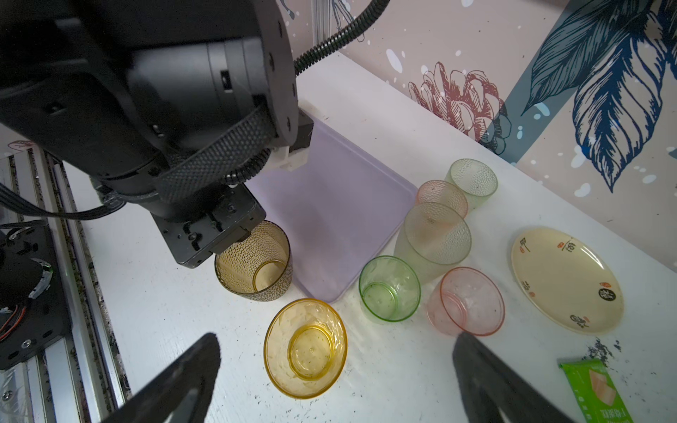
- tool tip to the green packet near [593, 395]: 39.3 centimetres
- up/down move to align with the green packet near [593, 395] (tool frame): down by 22.8 centimetres
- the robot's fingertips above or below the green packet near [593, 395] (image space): above
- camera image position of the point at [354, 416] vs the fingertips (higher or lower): lower
